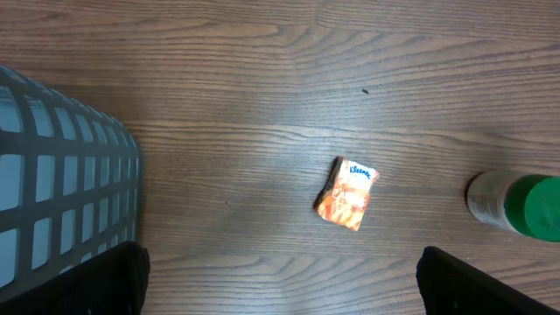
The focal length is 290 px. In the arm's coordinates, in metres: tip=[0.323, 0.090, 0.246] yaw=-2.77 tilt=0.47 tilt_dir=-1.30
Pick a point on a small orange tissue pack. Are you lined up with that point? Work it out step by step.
Small orange tissue pack: at (345, 198)
Where the gripper would land: (269, 187)
Offset right in the picture ≈ 0.086 m
Offset up in the picture ≈ -0.008 m
Picture right, in the arm's axes = (cos(yaw), sin(yaw)) = (cos(-2.77), sin(-2.77)) = (-0.932, -0.363)
Picture up, in the arm's axes = (-sin(yaw), cos(yaw)) = (0.363, -0.932)
Move = offset right · picture right + offset up · picture up = 0.086 · (-0.932, -0.363) + (-0.008) · (0.363, -0.932) = (-0.083, -0.024) m
Goal = tip + move = (0.323, 0.090) + (-0.083, -0.024) = (0.240, 0.066) m
Distance to move = √((-0.083)² + (-0.024)²) = 0.086 m
Lined up (within 0.02 m)? 0.086 ≥ 0.02, so no
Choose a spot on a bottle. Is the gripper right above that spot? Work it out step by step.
Bottle: at (512, 197)
Where the gripper would land: (269, 187)
Offset right in the picture ≈ 0.252 m
Offset up in the picture ≈ -0.001 m
Picture right, in the arm's axes = (cos(yaw), sin(yaw)) = (cos(-2.77), sin(-2.77)) = (-0.932, -0.363)
Picture up, in the arm's axes = (-sin(yaw), cos(yaw)) = (0.363, -0.932)
Move = offset right · picture right + offset up · picture up = 0.252 · (-0.932, -0.363) + (-0.001) · (0.363, -0.932) = (-0.235, -0.091) m
Goal = tip + move = (0.323, 0.090) + (-0.235, -0.091) = (0.088, -0.001) m
Distance to move = √((-0.235)² + (-0.091)²) = 0.252 m
Lined up (within 0.02 m)? 0.252 ≥ 0.02, so no
